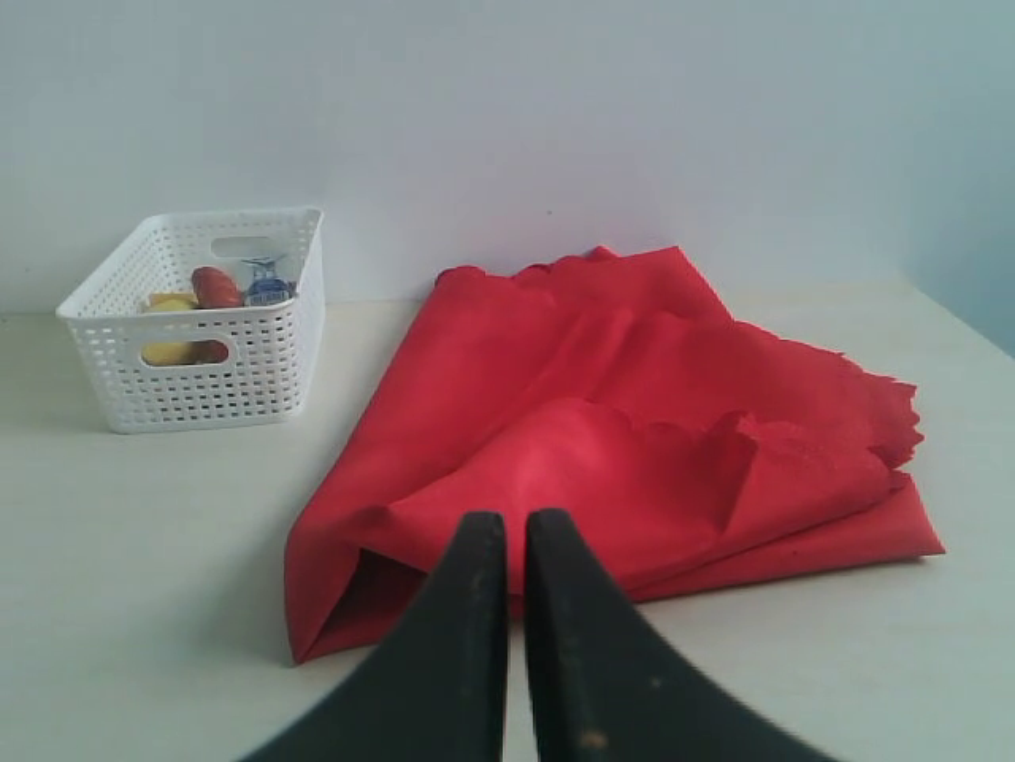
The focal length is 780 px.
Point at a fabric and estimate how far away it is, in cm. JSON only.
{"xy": [717, 453], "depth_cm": 39.0}
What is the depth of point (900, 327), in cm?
64.8
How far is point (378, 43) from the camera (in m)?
0.601
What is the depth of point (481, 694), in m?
0.071
